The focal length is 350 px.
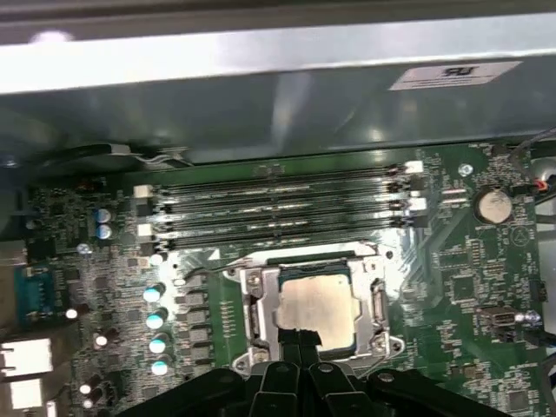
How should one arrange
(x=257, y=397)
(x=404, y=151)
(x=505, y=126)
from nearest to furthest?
1. (x=257, y=397)
2. (x=505, y=126)
3. (x=404, y=151)

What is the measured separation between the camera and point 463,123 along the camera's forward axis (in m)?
0.163

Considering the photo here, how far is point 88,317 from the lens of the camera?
19.8cm

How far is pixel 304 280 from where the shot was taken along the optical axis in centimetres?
19.6

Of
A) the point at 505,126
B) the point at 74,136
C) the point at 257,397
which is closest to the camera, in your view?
the point at 257,397

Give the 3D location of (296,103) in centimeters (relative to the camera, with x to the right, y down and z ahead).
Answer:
(0.6, -3.5, 10.9)

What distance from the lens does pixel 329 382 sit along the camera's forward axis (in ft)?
0.344

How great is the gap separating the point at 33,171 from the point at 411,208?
0.193 meters

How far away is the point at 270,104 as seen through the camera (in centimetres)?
10.9

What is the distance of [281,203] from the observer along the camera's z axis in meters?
0.202

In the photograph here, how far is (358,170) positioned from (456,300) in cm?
10.1

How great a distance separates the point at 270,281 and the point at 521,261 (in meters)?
0.158

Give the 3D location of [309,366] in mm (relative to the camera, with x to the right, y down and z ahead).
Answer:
(12, 53, 119)

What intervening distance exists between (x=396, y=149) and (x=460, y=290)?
0.095 metres

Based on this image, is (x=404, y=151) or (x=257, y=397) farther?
(x=404, y=151)

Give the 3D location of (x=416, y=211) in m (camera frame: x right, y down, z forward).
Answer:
(0.079, -0.001, 0.193)

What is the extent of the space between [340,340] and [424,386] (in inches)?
3.97

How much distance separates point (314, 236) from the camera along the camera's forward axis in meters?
0.204

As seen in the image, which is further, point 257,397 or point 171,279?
point 171,279

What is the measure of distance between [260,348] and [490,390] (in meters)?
0.147

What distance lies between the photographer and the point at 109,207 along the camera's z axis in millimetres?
198

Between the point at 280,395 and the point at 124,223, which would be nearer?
the point at 280,395

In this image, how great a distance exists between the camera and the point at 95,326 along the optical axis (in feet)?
0.650
